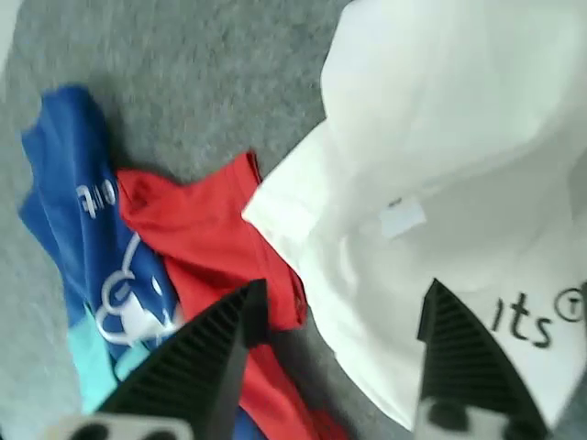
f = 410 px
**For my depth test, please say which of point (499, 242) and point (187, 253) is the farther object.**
Point (187, 253)

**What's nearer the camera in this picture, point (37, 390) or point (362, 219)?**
Point (362, 219)

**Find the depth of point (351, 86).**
7.0 inches

